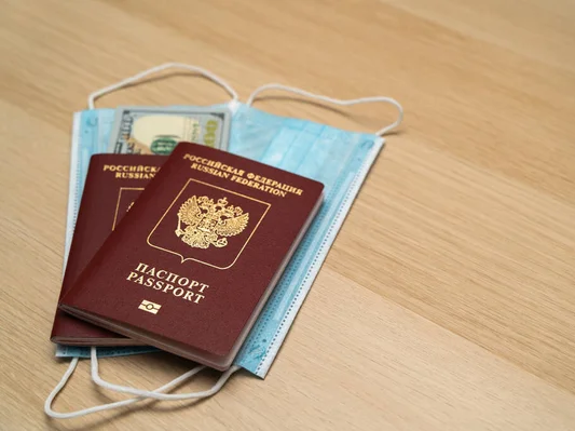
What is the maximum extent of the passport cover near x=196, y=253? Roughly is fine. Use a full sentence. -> Tip to tip, the passport cover near x=196, y=253 measures about 112 mm.
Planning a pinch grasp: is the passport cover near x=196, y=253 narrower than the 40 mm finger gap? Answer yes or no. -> No.
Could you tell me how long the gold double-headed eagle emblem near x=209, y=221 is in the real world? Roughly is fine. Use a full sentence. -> Based on the photo, the length of the gold double-headed eagle emblem near x=209, y=221 is estimated at 34 mm.
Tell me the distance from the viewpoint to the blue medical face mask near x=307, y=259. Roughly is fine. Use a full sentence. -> The estimated depth of the blue medical face mask near x=307, y=259 from the camera is 478 mm.
